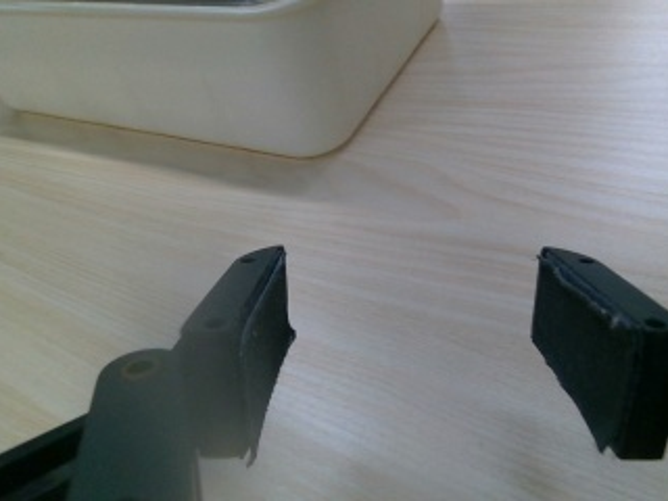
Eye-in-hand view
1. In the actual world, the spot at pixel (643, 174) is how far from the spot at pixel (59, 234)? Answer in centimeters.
About 27.0 centimeters apart.
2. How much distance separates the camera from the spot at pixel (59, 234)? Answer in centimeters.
About 23.5 centimeters.
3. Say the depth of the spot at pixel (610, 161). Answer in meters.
The depth is 0.183 meters.
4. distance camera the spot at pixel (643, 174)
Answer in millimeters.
I'd estimate 174 millimeters.
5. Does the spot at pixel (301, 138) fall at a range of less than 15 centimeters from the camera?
No.
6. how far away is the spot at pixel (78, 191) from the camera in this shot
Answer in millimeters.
About 258 millimeters.
